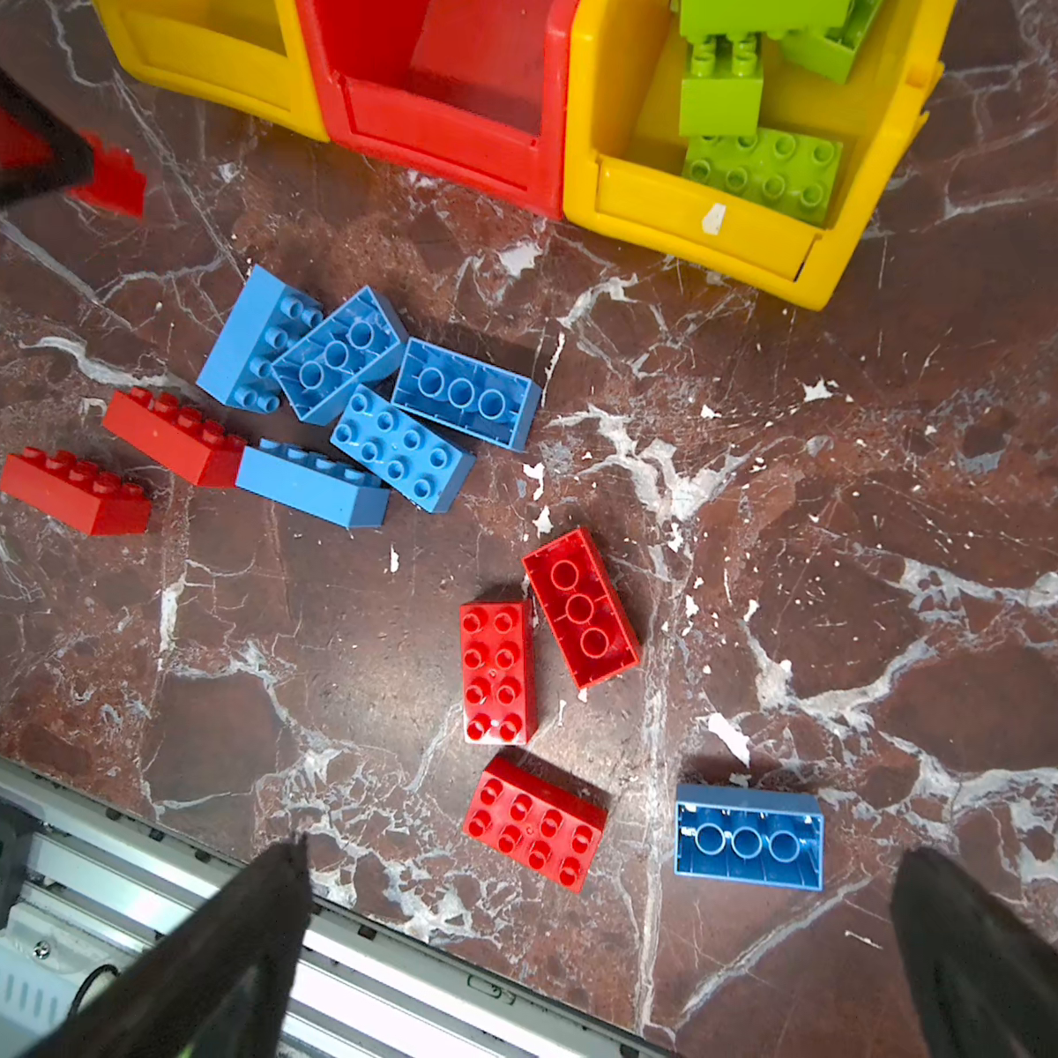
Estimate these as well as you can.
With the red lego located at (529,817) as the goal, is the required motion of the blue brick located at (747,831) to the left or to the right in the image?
left
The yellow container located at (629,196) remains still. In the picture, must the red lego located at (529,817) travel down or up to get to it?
up
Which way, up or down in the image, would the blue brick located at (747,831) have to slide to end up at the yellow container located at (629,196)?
up
